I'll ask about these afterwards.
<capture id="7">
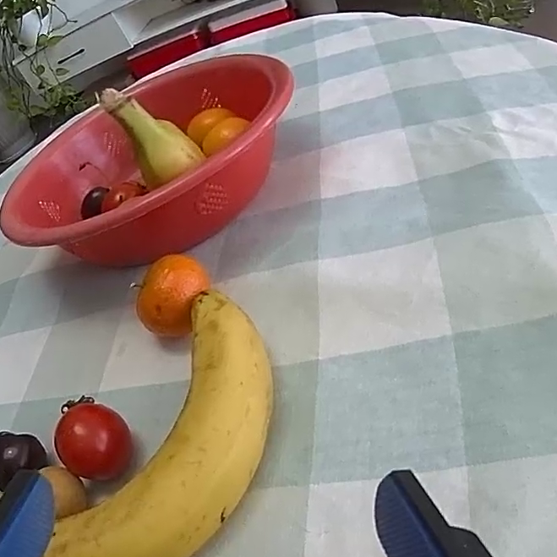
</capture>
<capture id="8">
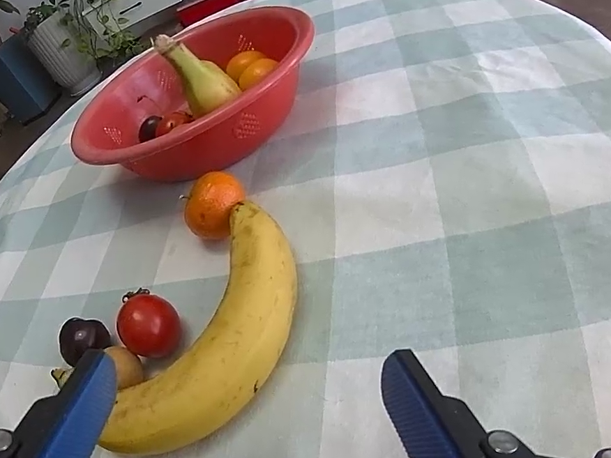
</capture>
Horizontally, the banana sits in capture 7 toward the left.
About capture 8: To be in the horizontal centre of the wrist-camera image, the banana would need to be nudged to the right.
